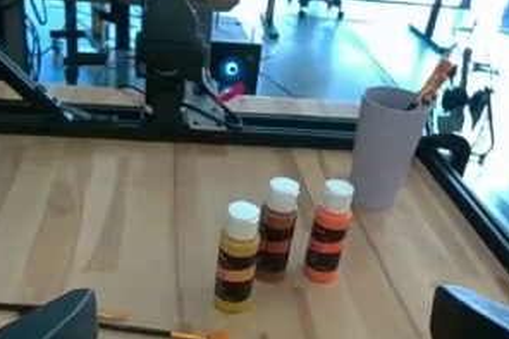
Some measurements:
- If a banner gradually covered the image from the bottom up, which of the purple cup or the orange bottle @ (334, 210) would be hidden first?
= the orange bottle
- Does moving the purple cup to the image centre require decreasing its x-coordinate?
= yes
